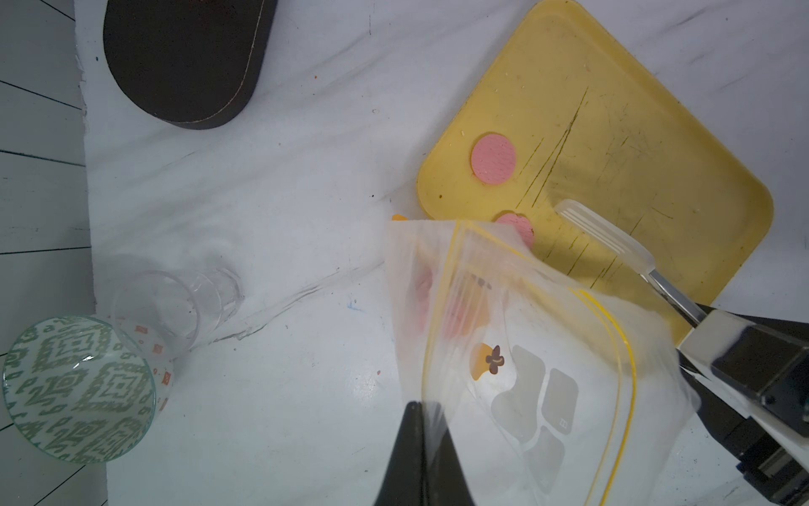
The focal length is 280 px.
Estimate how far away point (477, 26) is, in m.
0.26
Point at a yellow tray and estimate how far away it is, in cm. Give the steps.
Location: (635, 131)
Endpoints: (474, 89), (735, 273)
Apparent size = √((735 - 474)² + (273 - 89)²) = 319 px
Physical size ≈ 31.2 cm
Depth = focal length · physical size / apparent size = 280 · 31.2 / 319 = 27.4 cm
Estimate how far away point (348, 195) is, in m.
0.27
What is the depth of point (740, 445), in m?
0.18
